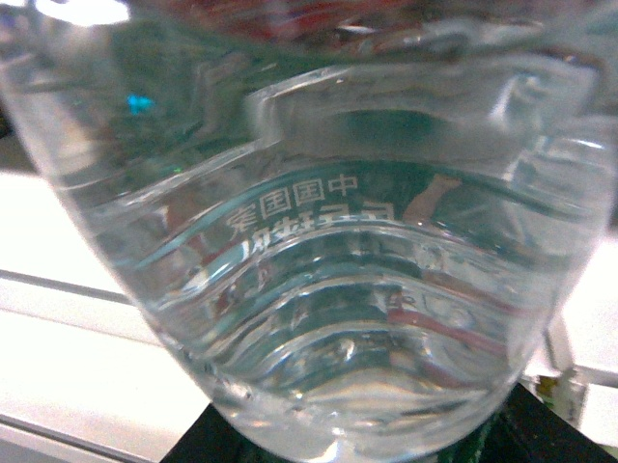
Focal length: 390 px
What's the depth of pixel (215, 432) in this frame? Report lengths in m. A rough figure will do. About 0.06 metres
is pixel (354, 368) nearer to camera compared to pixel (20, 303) Yep
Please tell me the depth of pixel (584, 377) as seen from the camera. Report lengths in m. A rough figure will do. About 0.18 metres
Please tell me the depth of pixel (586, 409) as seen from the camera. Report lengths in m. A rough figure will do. About 0.18 metres
